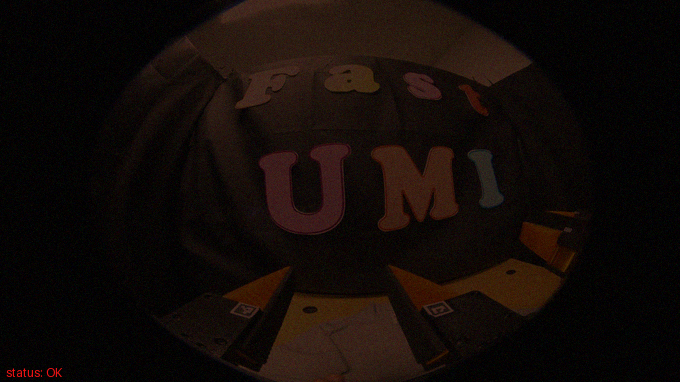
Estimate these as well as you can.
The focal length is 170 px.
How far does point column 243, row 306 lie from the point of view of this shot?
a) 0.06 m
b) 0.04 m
a) 0.06 m

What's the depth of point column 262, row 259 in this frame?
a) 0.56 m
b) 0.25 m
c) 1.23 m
a) 0.56 m

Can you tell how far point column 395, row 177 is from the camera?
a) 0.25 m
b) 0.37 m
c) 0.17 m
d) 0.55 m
d) 0.55 m

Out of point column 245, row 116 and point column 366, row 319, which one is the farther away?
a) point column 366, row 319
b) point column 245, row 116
b) point column 245, row 116

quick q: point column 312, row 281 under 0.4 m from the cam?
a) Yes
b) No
b) No

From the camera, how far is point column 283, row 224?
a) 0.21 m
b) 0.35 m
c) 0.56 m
c) 0.56 m

